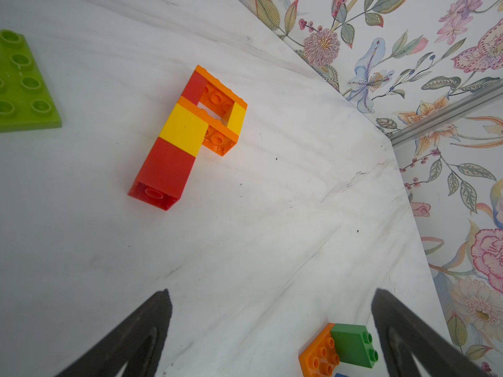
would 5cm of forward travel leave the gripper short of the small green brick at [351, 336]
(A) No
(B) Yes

B

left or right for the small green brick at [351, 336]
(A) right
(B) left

A

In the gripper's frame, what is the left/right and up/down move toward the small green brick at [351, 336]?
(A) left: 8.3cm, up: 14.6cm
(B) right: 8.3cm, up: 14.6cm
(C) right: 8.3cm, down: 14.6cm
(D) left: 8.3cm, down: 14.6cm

C

